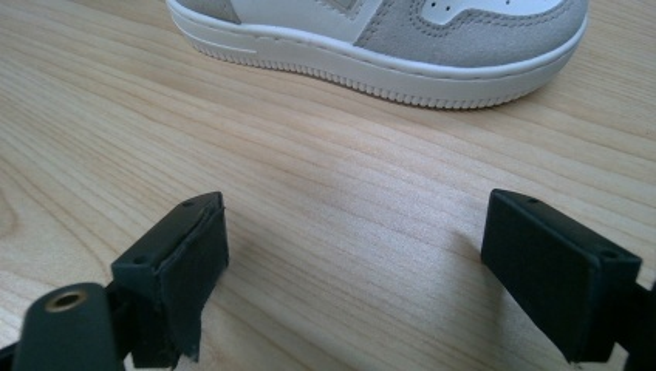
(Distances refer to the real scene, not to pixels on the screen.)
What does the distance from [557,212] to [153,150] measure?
0.420 ft

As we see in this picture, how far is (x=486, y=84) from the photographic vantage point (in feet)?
0.393

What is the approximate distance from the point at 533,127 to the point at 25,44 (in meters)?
0.224

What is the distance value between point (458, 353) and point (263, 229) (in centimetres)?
6.8

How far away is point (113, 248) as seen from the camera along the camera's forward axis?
4.18 inches

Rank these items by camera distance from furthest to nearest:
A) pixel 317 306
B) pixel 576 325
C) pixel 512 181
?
pixel 512 181, pixel 317 306, pixel 576 325

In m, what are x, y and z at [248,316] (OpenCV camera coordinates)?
(-0.023, 0.037, 0.097)

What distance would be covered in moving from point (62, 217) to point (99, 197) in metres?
0.013

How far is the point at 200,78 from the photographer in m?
0.143

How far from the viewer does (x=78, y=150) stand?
0.408ft

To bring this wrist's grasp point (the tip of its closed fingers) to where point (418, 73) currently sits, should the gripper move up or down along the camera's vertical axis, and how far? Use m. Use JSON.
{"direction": "up", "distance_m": 0.048}

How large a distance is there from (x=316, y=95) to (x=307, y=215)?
0.054 m

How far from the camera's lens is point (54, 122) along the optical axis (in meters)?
0.131

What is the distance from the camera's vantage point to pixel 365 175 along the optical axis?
0.394 feet

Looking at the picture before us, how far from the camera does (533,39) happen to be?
11.3 centimetres

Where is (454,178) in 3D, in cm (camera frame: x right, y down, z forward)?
(4.6, -0.3, 12.0)

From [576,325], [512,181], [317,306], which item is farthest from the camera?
[512,181]

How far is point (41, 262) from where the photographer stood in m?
0.104

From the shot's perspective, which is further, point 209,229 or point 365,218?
point 365,218

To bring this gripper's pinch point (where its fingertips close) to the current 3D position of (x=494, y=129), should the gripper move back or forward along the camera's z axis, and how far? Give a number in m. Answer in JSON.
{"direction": "forward", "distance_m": 0.018}

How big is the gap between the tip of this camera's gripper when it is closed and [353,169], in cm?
1.7

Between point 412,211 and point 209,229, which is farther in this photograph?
point 412,211

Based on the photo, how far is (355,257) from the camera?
10.5 cm

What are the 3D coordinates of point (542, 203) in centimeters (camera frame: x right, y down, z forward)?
(5.1, 0.4, 8.0)

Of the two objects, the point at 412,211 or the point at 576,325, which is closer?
the point at 576,325

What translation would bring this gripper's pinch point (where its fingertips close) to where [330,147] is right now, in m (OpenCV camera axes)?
(-0.008, -0.023, 0.014)
